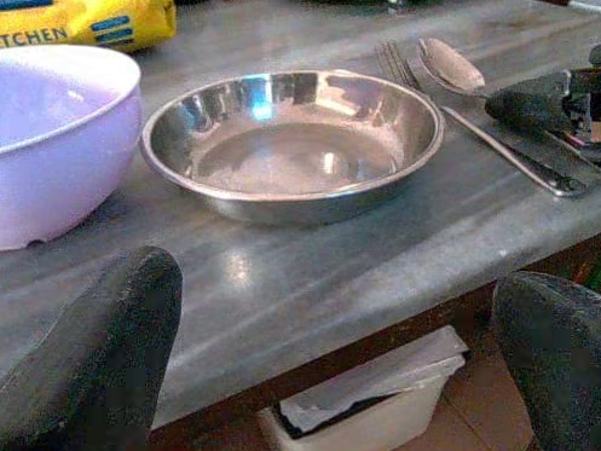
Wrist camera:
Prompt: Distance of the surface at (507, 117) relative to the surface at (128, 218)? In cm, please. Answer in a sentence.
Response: A string stretched from the surface at (128, 218) to the surface at (507, 117) would measure 23.0 cm.

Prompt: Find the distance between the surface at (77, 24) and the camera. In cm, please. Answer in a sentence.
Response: In camera coordinates, the surface at (77, 24) has a depth of 40.4 cm.

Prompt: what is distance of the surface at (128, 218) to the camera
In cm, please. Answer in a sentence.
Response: From the viewpoint of this photo, the surface at (128, 218) is 24.7 cm away.

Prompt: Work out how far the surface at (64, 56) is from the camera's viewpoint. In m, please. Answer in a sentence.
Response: The distance between the lens and the surface at (64, 56) is 0.271 m.

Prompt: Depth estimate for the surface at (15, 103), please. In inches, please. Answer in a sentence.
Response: In this image, the depth of the surface at (15, 103) is roughly 10.4 in.

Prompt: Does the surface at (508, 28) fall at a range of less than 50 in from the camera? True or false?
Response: true

